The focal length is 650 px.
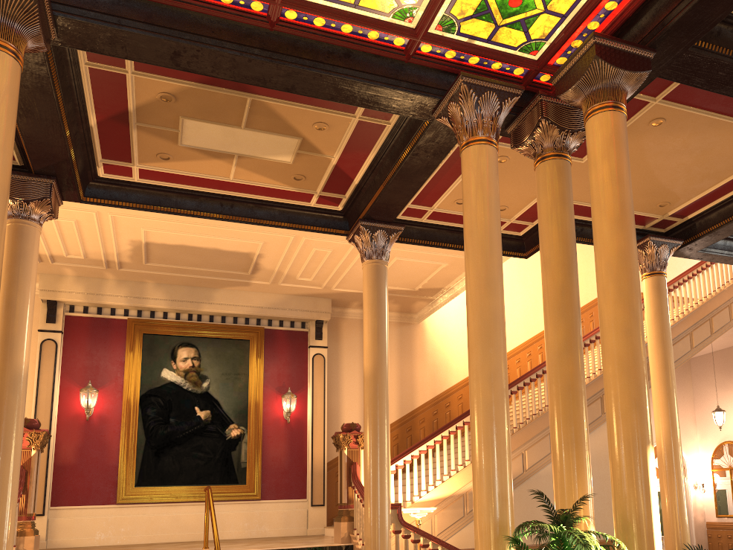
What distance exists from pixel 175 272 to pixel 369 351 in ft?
16.4

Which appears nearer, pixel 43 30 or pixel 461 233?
pixel 43 30

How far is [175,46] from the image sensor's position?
599 cm

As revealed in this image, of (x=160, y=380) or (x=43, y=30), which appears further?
(x=160, y=380)

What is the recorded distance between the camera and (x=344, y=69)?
6325mm

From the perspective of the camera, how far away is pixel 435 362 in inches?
573

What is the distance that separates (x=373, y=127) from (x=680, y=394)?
1300cm

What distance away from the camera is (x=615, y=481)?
4761 mm

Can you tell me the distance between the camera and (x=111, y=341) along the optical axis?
12463 mm

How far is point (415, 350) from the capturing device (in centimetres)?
1451

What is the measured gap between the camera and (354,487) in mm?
9069

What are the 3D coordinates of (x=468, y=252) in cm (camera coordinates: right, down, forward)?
(93, -20, 597)

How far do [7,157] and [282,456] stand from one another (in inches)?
347

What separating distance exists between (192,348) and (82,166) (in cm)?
532

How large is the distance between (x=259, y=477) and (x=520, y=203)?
7130 millimetres

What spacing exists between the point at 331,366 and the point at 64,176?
7.05 m

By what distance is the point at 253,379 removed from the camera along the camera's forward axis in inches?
509

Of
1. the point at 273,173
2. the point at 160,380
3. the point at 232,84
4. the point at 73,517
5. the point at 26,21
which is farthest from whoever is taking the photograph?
the point at 160,380

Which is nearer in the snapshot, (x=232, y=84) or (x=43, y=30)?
(x=43, y=30)

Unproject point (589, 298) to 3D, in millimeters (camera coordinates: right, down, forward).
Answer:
(5776, 582, 16459)

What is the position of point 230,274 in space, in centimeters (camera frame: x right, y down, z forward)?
(-247, 2, 1226)

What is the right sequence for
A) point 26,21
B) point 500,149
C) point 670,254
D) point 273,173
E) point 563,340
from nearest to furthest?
point 26,21 → point 563,340 → point 500,149 → point 273,173 → point 670,254

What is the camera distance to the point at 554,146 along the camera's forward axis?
6512 mm
